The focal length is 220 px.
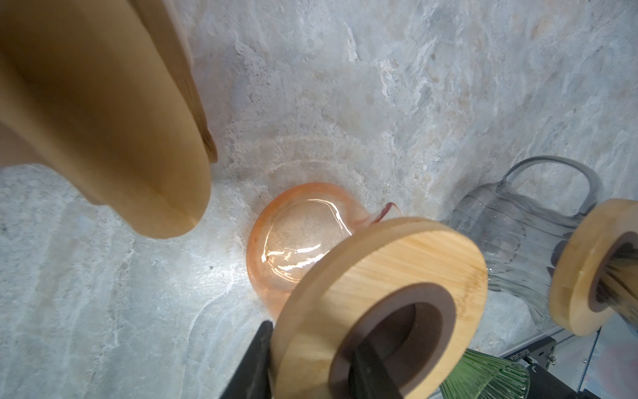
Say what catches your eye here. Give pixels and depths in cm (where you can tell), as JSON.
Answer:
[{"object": "wooden collar", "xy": [573, 269], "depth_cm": 14.8}, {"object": "grey glass carafe", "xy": [511, 234]}]

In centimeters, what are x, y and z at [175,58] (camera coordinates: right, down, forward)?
(-4.8, -4.7, 7.7)

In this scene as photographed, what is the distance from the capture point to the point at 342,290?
0.223 ft

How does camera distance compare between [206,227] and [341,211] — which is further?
[341,211]

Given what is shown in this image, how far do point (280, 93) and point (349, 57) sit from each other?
6.0 centimetres

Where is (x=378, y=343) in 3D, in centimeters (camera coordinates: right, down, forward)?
(3.1, 6.2, 10.6)

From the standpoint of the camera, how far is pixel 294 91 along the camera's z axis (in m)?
0.161

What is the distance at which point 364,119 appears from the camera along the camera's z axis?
7.32 inches

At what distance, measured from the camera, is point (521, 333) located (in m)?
0.376

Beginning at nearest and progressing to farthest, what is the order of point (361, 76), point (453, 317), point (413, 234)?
point (413, 234) < point (453, 317) < point (361, 76)

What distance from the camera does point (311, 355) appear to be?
0.233 ft

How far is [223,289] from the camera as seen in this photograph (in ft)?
0.580

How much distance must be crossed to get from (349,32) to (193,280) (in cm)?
20.7

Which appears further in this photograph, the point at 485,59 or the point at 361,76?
the point at 485,59

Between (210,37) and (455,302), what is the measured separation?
187mm

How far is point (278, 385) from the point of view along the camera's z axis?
2.76 inches

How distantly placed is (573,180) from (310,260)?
40.3cm

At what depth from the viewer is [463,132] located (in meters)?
0.227
